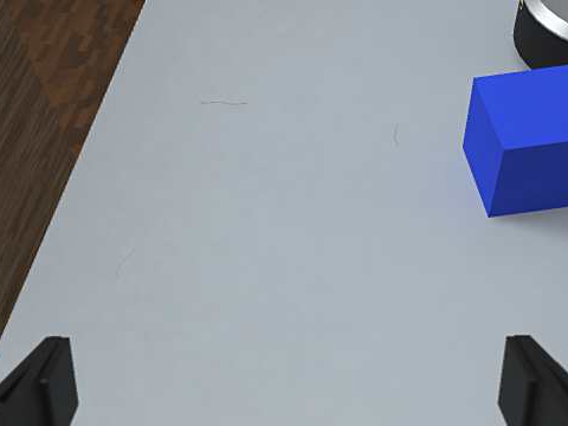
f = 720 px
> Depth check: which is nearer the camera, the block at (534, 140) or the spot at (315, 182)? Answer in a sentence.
Of the block at (534, 140) and the spot at (315, 182), the one in front from the camera's view is the block at (534, 140).
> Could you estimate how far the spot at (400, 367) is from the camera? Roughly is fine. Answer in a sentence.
From the viewpoint of this photo, the spot at (400, 367) is 26 centimeters away.
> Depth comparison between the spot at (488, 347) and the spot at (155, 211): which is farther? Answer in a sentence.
Depth comparison of the spot at (488, 347) and the spot at (155, 211): the farther is the spot at (155, 211).
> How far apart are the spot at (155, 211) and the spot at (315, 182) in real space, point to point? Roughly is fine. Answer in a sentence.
A straight line from the spot at (155, 211) to the spot at (315, 182) would be 7 centimeters long.
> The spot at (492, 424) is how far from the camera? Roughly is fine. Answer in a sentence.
From where the picture was taken, the spot at (492, 424) is about 24 centimeters away.
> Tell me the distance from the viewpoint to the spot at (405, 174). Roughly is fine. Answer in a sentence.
Along the camera's viewing axis, the spot at (405, 174) is 31 centimeters out.
